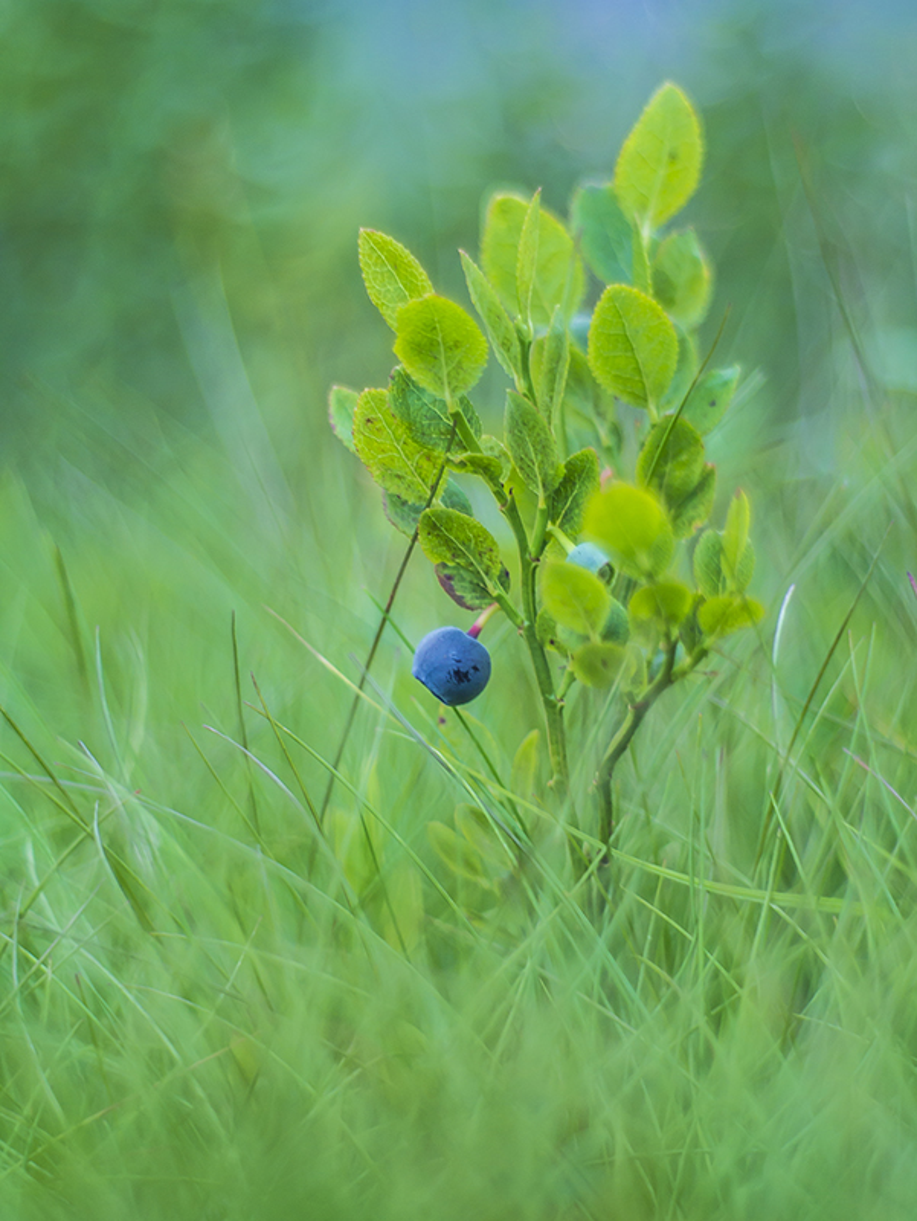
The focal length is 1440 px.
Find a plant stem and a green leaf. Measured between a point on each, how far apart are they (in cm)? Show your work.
Plant stem: at (540, 655), depth ≈ 14.7 cm
Green leaf: at (659, 159), depth ≈ 15.1 cm
Offset in the image plane ≈ 5.3 cm
Depth offset = 15.1 - 14.7 = 0.4 cm
Distance = √(offset in the image plane² + depth offset²) = √(5.3² + 0.4²) = 5.3 cm
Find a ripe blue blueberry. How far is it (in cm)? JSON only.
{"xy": [452, 666], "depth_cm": 14.4}
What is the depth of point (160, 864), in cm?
16.5
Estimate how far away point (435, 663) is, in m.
0.144
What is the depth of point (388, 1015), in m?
0.140
